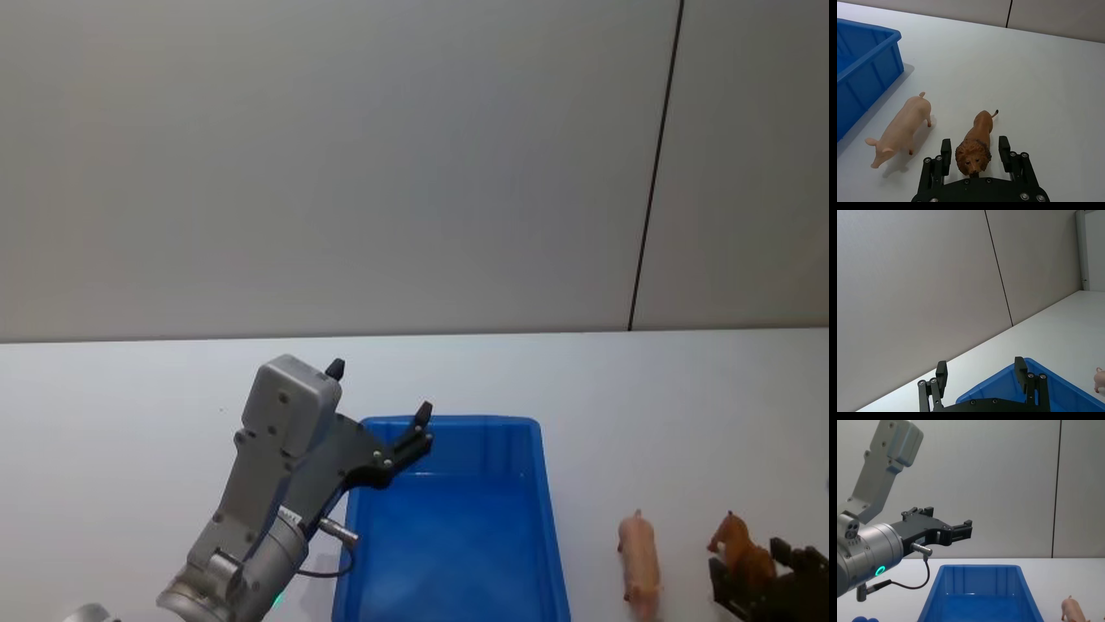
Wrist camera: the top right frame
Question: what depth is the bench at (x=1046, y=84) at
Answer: about 0.303 metres

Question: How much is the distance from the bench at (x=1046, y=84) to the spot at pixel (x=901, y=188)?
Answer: about 0.279 metres

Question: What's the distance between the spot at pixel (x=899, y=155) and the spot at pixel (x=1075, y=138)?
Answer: about 0.235 metres

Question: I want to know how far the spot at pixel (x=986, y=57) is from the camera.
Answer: about 0.356 metres

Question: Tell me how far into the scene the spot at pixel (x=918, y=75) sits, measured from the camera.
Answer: about 0.308 metres

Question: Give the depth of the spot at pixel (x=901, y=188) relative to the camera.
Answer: about 0.176 metres

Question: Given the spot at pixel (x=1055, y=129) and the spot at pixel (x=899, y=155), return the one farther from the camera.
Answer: the spot at pixel (x=1055, y=129)

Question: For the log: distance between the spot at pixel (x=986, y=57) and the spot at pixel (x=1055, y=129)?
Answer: about 0.200 metres

